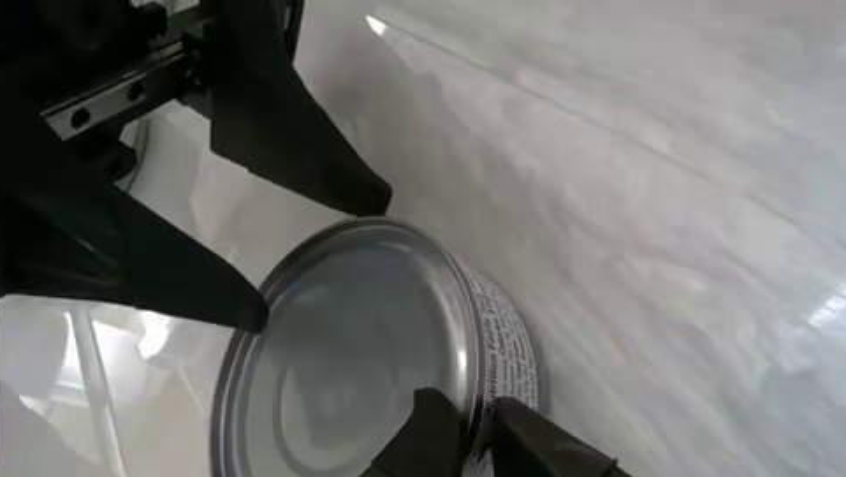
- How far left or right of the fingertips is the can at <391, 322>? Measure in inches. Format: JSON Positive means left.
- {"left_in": 0.7}
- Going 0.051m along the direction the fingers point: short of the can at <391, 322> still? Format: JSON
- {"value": false}
